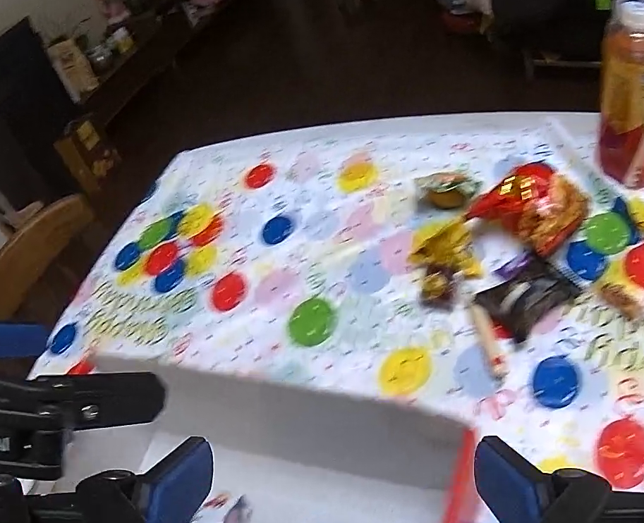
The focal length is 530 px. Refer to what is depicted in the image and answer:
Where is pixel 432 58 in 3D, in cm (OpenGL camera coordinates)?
(48.7, 93.6, -224.8)

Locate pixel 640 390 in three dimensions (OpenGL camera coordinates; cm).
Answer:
(22.8, -8.7, -32.0)

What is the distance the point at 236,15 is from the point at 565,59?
262.2 centimetres

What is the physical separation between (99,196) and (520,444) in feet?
7.610

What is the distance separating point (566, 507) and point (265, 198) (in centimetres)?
55.0

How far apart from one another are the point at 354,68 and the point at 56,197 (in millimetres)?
1513

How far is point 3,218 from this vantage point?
7.039 ft

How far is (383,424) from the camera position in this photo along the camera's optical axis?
0.277m

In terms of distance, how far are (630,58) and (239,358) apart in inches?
17.02

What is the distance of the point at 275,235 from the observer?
0.551 metres

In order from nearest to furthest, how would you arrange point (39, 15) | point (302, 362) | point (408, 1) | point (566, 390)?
point (566, 390) → point (302, 362) → point (39, 15) → point (408, 1)

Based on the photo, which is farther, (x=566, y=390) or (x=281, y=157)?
(x=281, y=157)

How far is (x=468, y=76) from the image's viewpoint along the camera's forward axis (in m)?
2.046

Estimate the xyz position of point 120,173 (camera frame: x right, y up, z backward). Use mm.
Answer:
(-950, 430, -2351)

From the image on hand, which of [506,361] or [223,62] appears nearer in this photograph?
[506,361]

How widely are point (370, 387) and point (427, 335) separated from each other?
6.2 centimetres

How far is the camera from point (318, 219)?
549 mm

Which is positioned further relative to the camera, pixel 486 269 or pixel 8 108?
pixel 8 108

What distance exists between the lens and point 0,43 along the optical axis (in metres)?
1.839

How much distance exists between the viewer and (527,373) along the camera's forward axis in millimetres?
362

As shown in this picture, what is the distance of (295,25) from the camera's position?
306.5 centimetres

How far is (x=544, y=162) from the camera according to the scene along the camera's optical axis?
514mm

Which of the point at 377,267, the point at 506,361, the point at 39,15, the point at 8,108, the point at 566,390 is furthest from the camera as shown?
the point at 39,15
